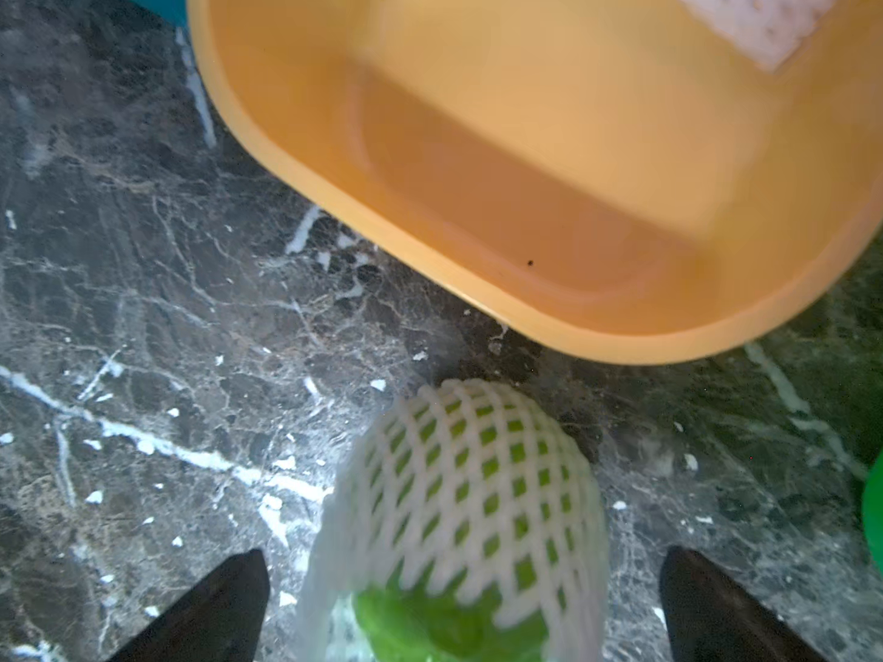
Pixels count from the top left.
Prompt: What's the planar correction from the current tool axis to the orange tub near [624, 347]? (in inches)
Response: Shift 1.3 inches right and 1.9 inches up.

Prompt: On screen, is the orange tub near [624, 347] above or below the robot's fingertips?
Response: The orange tub near [624, 347] appears above the robot's fingertips in the photo.

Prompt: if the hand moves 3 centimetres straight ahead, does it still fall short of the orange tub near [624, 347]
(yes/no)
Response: No

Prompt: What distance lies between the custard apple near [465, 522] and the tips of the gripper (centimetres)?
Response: I estimate 1.2 centimetres.

